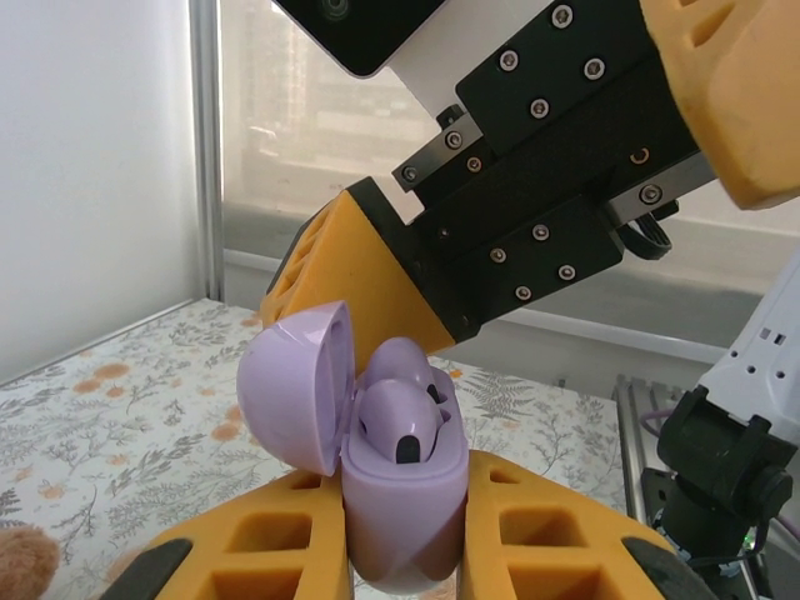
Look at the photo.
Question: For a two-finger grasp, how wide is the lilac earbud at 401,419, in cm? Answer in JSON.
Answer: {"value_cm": 1.3}

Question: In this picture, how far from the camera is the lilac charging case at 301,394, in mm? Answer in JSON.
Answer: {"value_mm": 70}

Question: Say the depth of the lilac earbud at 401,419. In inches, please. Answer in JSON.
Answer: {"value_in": 2.8}

